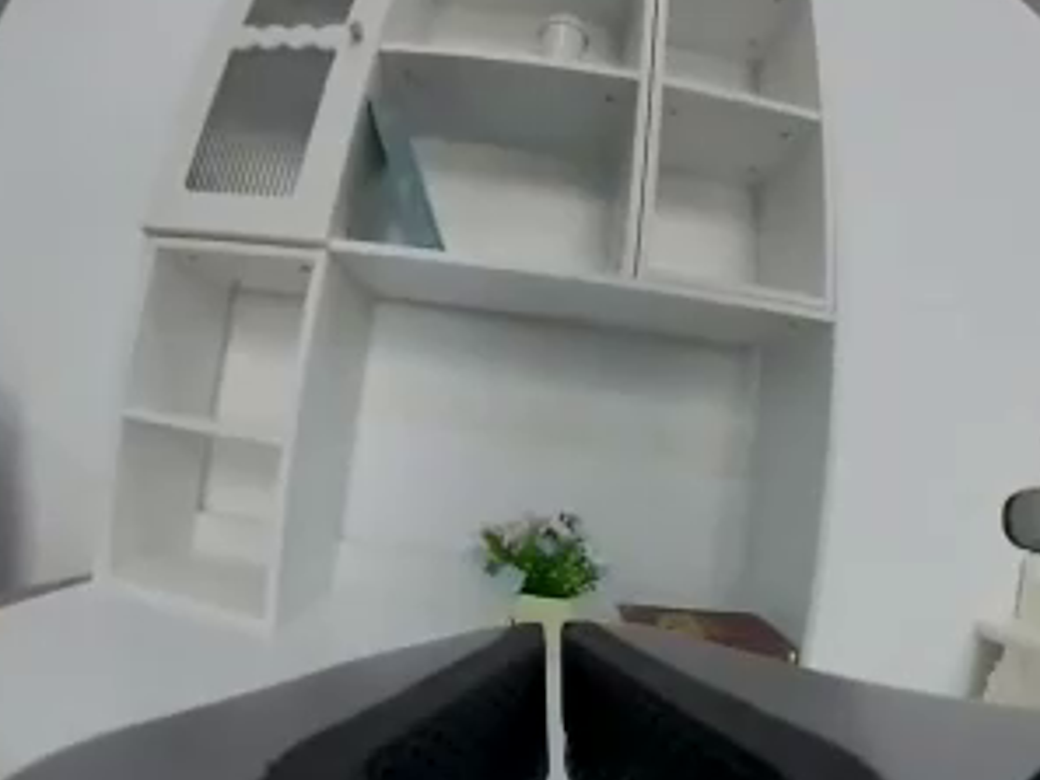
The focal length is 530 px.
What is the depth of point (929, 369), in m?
0.937
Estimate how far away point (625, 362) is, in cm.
89.4
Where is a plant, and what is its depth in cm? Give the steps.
Location: (551, 557)
Opposite edges: (484, 556), (597, 556)
Span in pixels = 597 - 484 = 113 px
Physical span ~ 14.4 cm
Depth = focal length * physical span / span in pixels = 530 * 14.4 / 113 = 67.5 cm
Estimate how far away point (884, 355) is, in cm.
93.1
